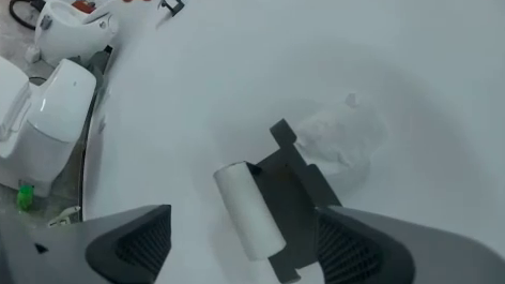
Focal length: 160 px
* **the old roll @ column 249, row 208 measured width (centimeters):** 4
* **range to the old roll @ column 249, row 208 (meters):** 0.15
